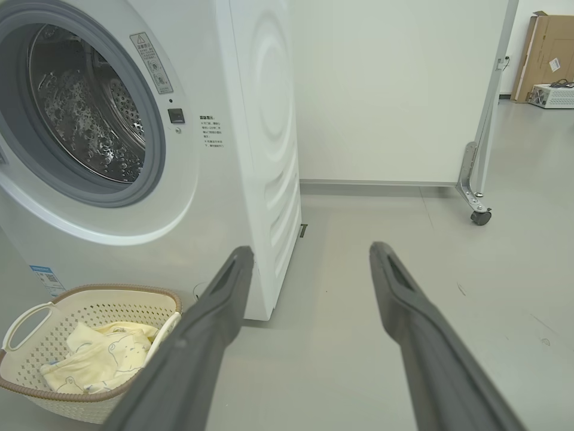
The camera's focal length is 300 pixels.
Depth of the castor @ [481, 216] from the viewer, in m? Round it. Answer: 0.94 metres.
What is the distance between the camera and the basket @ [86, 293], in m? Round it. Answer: 0.65 metres.
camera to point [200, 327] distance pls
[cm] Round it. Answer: 8 centimetres.
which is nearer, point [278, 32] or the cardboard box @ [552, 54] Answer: Point [278, 32].
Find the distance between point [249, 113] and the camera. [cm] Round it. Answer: 48 centimetres.
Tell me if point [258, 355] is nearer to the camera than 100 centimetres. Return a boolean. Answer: True
